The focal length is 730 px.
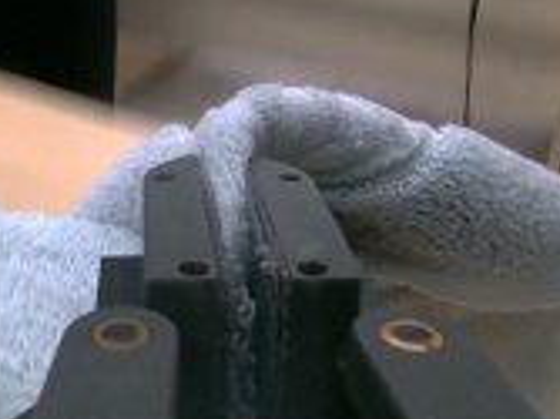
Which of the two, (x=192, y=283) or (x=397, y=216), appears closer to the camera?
(x=192, y=283)

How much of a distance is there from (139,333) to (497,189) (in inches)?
3.92

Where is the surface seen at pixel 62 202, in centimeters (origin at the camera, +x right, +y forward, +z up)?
(-15.9, 51.3, 0.5)

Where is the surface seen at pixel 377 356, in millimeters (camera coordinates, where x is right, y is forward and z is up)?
(9, 73, -14)

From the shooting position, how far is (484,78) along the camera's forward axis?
147.6cm

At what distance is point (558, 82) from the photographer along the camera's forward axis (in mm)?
1439

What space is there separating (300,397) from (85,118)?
571mm

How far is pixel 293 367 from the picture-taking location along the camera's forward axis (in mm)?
83

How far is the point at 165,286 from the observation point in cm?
7.8

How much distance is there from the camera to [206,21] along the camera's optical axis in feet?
5.439

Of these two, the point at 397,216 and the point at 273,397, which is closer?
the point at 273,397

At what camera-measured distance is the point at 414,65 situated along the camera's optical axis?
1.513 metres

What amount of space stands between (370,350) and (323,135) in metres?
0.079

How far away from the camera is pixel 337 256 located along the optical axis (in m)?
0.085

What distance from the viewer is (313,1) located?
60.07 inches

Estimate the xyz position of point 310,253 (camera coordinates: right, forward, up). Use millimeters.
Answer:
(3, 86, -5)

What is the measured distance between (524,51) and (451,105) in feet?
0.563

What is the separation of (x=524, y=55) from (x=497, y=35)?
0.201 feet

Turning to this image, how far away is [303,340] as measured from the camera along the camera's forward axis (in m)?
0.083

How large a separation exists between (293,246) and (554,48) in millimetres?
1437
